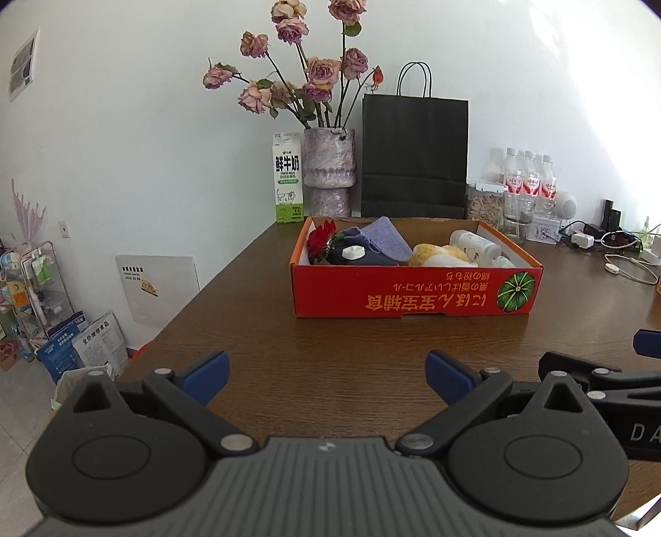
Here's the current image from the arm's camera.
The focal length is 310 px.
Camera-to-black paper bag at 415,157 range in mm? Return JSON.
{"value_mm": 672}

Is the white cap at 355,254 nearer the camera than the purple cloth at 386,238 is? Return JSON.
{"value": true}

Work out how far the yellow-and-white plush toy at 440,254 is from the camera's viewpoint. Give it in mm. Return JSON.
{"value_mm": 398}

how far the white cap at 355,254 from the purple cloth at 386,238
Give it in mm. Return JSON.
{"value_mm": 165}

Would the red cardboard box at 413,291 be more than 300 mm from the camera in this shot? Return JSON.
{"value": true}

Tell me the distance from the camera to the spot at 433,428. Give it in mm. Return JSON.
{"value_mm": 64}

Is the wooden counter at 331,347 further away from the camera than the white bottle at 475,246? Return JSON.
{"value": false}

